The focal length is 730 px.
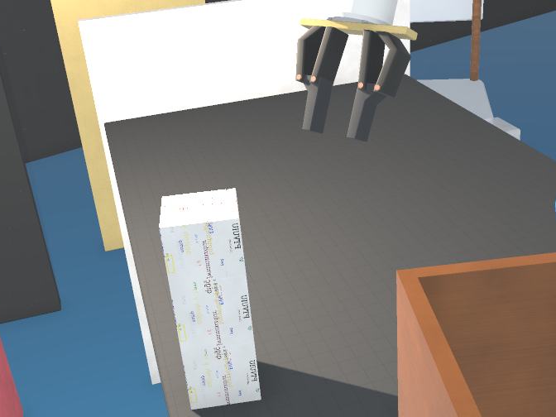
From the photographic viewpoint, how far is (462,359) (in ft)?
1.791

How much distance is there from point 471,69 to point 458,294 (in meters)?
2.038

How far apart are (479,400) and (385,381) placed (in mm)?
188

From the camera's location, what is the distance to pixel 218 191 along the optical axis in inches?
27.46

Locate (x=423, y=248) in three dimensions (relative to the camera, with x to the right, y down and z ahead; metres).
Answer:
(0.197, 0.054, 0.979)

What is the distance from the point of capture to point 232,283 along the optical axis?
673mm

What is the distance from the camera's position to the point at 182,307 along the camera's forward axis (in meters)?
0.679

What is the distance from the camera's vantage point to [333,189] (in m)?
1.169

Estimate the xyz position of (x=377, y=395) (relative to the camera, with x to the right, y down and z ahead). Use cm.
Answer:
(10.0, 18.8, 72.8)

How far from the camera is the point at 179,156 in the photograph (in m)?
1.353

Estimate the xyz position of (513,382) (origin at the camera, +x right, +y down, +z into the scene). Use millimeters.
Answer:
(183, 136, 559)

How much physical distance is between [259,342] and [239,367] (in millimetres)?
108

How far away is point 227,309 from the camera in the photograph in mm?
685

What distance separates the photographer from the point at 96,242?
260.0 cm

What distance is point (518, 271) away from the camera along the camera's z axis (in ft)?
1.688
